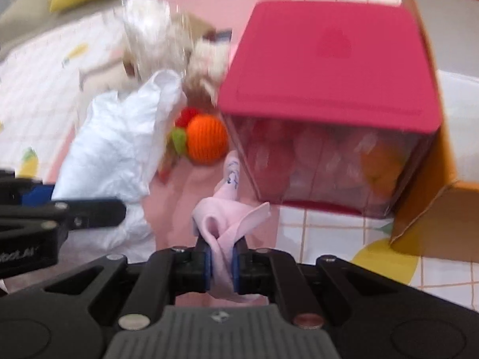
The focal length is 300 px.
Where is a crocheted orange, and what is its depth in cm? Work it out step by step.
Location: (208, 141)
Opposite edges: (206, 114), (208, 164)
Apparent size = sqrt((208 - 206)^2 + (164 - 114)^2) = 50 px
Physical size ≈ 4.4 cm
Distance from the camera = focal length * physical size / apparent size = 300 * 4.4 / 50 = 26.4 cm
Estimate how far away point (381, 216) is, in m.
0.212
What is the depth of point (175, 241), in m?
0.254
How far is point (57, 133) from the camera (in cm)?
38.6
